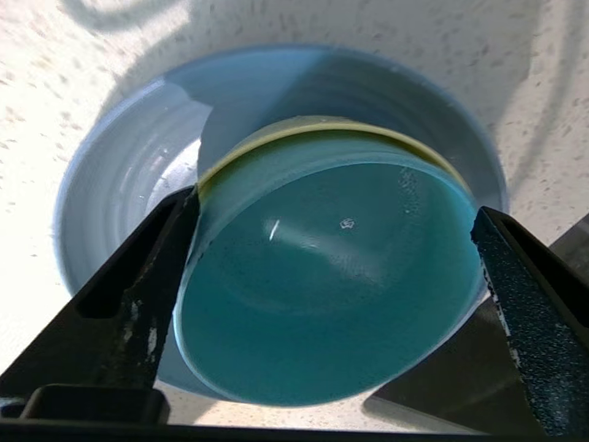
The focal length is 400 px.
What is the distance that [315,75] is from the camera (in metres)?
0.152

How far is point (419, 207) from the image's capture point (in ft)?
0.516

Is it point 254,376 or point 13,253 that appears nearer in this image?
point 254,376

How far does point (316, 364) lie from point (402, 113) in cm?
11.0

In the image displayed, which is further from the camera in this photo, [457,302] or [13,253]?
[13,253]

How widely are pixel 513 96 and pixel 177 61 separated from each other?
14.6 cm

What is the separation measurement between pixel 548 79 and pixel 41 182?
0.226 m

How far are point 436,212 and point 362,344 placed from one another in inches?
2.44

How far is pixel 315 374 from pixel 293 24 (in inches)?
5.36

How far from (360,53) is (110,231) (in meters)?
0.129

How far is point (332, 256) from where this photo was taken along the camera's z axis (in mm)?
172

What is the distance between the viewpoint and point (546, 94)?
0.593 ft

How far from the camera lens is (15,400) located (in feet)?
0.202

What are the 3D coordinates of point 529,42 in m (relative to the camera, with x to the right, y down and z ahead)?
(0.099, -0.075, 0.165)

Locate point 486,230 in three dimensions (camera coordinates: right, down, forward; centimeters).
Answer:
(5.4, 0.3, 11.1)

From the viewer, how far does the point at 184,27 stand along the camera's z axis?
0.144 metres

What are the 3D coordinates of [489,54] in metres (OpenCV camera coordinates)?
(0.082, -0.070, 0.166)

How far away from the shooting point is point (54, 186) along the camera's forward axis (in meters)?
0.172

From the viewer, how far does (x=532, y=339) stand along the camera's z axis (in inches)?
3.43

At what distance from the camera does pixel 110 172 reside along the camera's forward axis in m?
0.162
